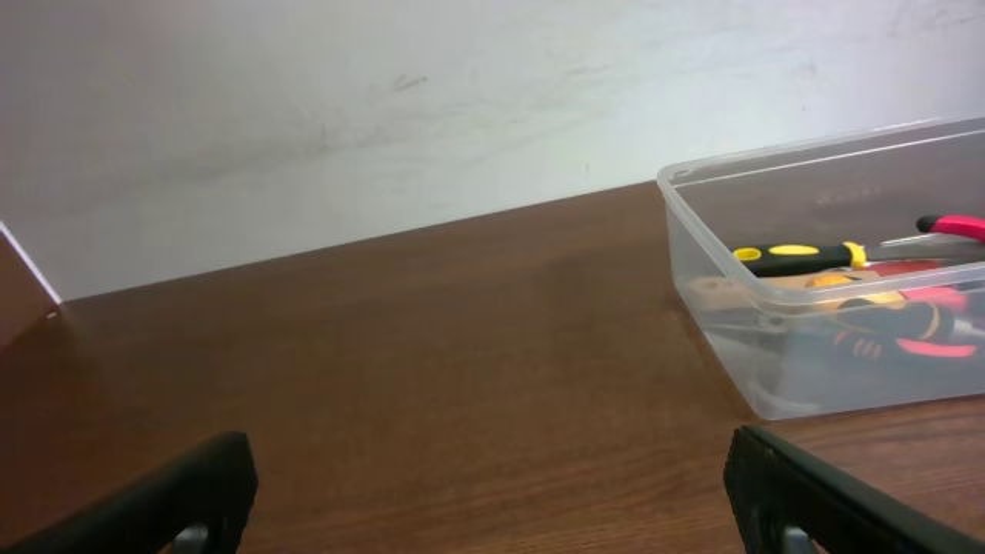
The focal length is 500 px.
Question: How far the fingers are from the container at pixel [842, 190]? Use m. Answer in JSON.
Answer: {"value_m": 0.412}

